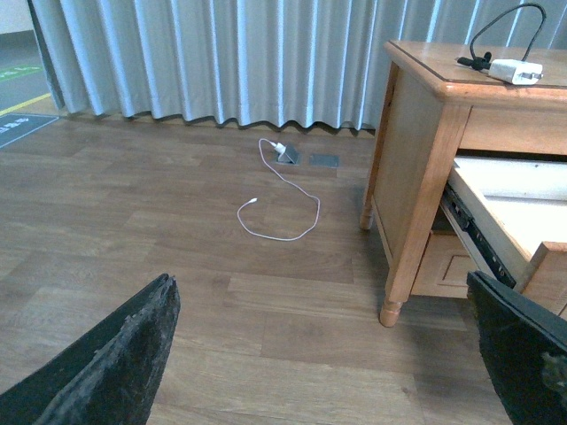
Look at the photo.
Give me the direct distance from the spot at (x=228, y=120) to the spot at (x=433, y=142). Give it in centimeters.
The distance is about 148.1 cm.
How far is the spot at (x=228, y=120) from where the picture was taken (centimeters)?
183.9 cm.
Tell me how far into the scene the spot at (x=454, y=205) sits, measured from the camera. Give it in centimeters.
It's 51.7 cm away.
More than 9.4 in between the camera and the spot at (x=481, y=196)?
yes
